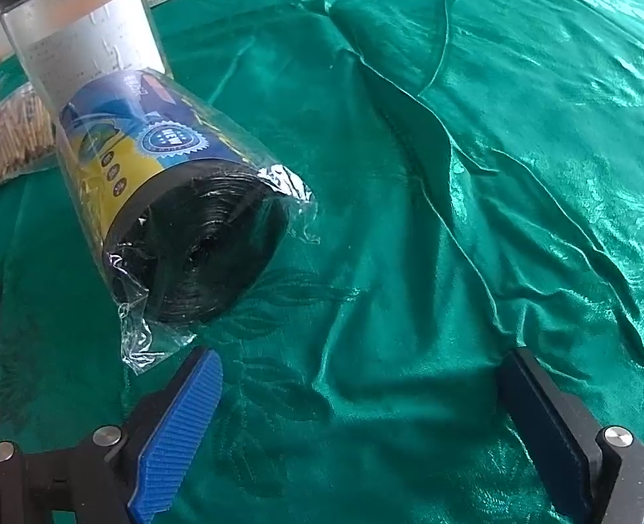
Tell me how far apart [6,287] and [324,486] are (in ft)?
0.558

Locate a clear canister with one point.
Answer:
(85, 11)

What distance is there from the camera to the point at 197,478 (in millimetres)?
103

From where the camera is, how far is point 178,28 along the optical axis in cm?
29.1

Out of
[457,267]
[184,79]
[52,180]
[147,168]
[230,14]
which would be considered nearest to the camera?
[147,168]

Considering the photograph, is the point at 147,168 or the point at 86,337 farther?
the point at 86,337

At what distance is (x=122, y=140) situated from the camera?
0.352 feet

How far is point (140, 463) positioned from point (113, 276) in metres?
0.049

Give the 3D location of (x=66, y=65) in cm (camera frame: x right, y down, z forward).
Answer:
(-12.8, -9.3, 15.4)

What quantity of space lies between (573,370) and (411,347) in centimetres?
5.2

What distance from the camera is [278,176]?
10.5cm

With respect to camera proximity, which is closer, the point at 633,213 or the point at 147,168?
the point at 147,168

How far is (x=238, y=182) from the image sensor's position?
0.098 m

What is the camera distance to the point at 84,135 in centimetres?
11.9

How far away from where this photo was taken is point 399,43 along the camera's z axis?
0.218 metres

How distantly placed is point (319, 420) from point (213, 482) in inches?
1.44

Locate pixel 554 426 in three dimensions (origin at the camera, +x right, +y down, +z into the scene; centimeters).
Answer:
(4.9, 3.6, 7.2)

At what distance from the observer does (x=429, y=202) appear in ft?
0.481
